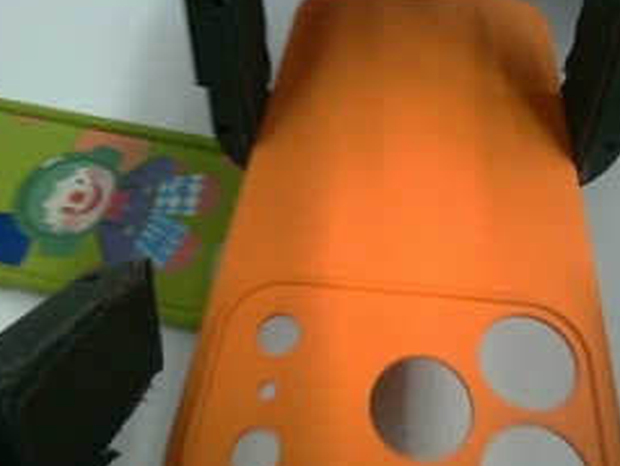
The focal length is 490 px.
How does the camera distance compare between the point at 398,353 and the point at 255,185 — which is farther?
the point at 255,185

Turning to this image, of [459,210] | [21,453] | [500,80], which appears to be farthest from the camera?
[500,80]

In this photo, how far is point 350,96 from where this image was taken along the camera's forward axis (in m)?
0.10

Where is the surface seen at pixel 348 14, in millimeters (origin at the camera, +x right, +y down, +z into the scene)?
(10, -55, 124)

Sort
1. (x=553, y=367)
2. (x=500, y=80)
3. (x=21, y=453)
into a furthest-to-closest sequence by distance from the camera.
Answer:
(x=553, y=367), (x=500, y=80), (x=21, y=453)

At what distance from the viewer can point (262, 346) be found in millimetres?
74

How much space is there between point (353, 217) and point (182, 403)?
0.132ft

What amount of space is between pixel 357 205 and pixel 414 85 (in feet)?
0.12

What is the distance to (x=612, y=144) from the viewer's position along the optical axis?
0.09 m

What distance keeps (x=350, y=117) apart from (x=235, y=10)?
0.03 m

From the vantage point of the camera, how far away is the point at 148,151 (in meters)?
0.20

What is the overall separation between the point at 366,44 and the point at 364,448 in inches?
3.53

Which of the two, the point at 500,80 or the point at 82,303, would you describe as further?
the point at 500,80

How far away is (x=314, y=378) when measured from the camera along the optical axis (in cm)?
7.0

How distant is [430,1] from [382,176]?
0.208ft

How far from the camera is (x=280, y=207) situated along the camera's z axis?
0.09 m

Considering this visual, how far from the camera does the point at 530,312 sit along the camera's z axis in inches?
2.91

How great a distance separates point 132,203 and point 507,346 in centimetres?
14.6

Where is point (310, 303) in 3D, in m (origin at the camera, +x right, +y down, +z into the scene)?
(0.000, 0.011, 0.076)

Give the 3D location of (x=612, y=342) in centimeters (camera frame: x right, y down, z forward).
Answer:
(10.7, 3.9, 16.4)

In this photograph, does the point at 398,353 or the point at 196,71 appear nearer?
the point at 398,353

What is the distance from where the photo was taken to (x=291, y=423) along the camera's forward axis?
0.221ft

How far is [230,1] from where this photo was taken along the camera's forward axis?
0.279ft
